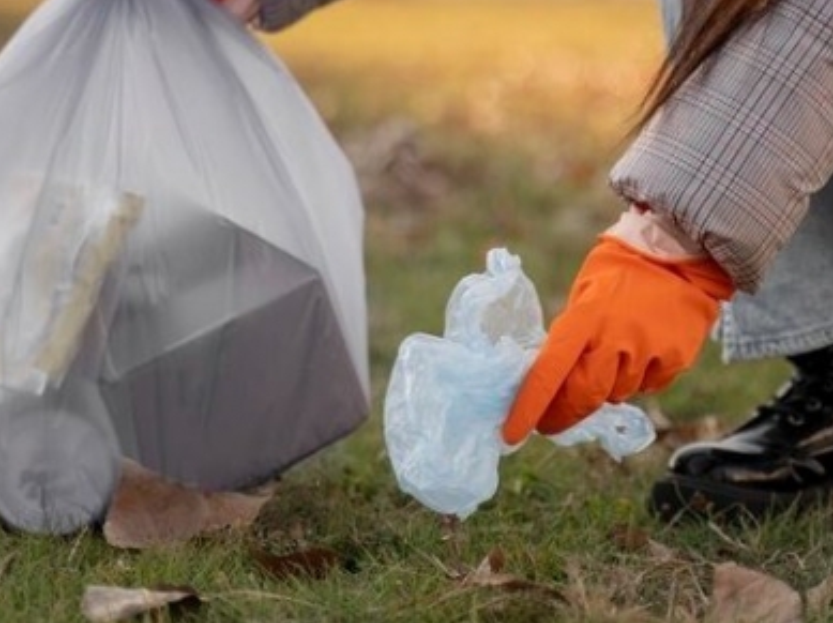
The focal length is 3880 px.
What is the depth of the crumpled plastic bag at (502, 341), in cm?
285.9
